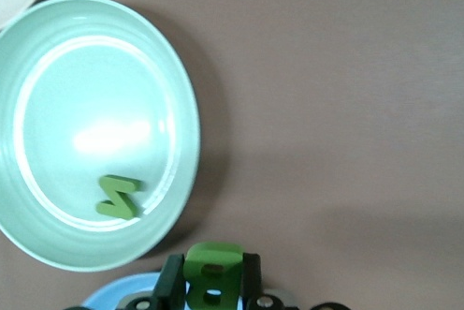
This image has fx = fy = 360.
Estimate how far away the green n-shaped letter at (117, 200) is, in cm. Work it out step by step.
Physical size: about 3.1 cm
Endpoints: (115, 217), (121, 177)
Apparent size = sqrt((121 - 115)^2 + (217 - 177)^2) = 40 px
Distance from the camera = focal length * physical size / apparent size = 360 * 3.1 / 40 = 27.9 cm
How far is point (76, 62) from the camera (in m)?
0.280
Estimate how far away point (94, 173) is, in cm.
28.1
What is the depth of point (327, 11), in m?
0.236
